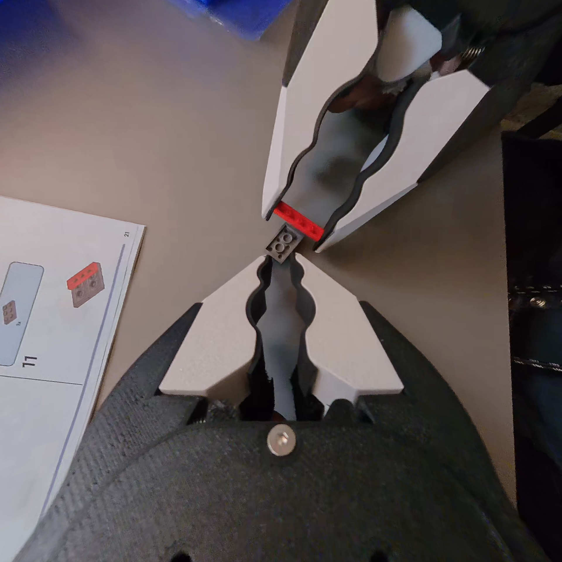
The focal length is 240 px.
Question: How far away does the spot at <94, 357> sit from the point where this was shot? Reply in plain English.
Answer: Close to 0.133 m.

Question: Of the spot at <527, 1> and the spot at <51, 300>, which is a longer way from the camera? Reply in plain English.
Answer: The spot at <51, 300> is farther.

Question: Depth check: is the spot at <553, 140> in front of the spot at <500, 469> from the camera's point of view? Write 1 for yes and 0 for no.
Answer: 0

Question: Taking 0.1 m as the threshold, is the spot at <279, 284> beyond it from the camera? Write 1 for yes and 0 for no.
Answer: 1

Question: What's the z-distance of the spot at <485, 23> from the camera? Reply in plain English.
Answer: I'd say 0.085 m.

